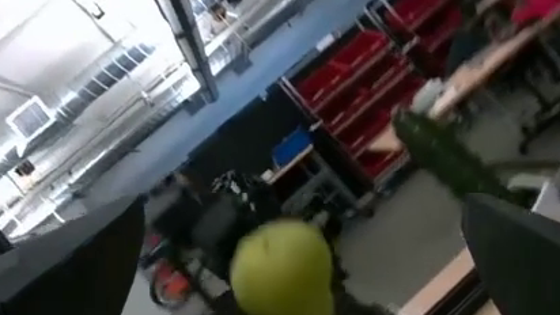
1. nearer the camera? the spot at pixel (522, 135) or the spot at pixel (147, 49)
The spot at pixel (522, 135)
2. Camera distance of the spot at pixel (25, 118)? (in m)
Approximately 3.69 metres
3. Depth to the spot at pixel (55, 211), please. (in m)
Approximately 4.73 metres
4. What's the depth to the spot at pixel (15, 213)? (in m)
Approximately 4.42 metres
